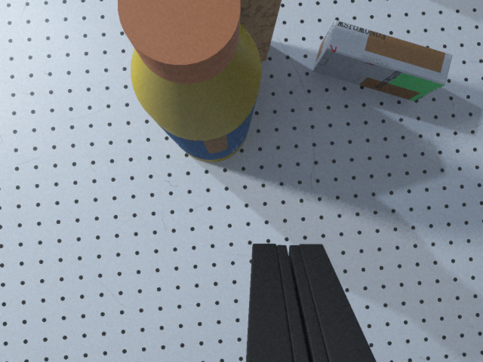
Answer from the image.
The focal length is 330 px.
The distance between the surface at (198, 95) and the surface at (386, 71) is 5.3 inches.
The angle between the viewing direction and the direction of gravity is 4°.
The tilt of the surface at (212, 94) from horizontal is 67°.
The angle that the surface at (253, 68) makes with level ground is 67°.
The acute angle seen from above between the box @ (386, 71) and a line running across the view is 16°.
